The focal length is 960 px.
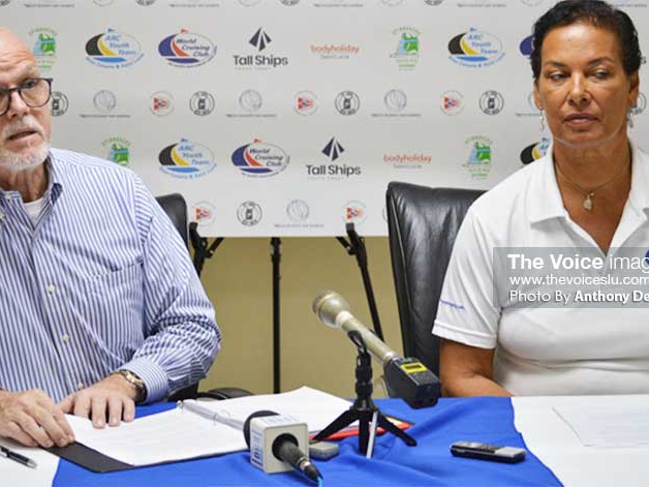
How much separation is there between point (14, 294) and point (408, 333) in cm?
95

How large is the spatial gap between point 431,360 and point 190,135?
1.38 metres

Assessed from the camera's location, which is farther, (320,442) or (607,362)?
(607,362)

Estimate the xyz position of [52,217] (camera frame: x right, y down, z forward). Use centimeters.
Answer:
(-60, -6, 213)

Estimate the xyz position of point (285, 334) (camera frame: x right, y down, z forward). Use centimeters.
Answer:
(-16, 36, 386)

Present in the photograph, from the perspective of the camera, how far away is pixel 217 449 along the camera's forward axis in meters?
1.48

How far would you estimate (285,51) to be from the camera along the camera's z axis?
333 cm

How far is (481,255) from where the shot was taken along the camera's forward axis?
221cm

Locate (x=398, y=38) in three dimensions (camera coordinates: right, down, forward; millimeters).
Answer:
(256, -710, 3350)

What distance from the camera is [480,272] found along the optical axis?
2199mm

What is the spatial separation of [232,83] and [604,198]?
4.96 ft

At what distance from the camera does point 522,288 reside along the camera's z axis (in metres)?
2.16

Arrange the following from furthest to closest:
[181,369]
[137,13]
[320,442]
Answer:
[137,13], [181,369], [320,442]

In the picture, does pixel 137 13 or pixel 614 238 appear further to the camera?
pixel 137 13

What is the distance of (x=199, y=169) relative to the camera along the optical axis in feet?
10.9

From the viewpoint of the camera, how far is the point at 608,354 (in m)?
2.13

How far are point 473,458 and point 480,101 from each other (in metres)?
2.12

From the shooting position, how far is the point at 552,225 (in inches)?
86.8

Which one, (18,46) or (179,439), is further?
(18,46)

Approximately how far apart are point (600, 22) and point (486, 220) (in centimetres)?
53

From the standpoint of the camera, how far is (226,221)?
3.36 meters

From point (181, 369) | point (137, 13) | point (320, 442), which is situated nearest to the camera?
point (320, 442)

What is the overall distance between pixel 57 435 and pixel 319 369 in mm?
2407
